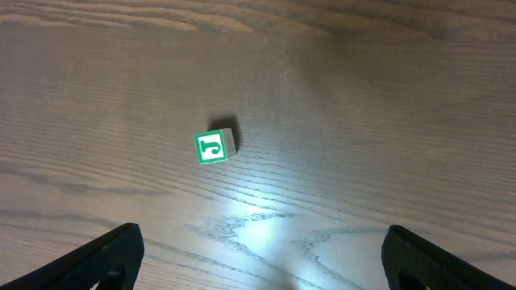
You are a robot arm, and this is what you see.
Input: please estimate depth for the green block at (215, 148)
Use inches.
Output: Looks like 10 inches.
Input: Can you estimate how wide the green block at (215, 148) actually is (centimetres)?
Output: Around 4 centimetres across.
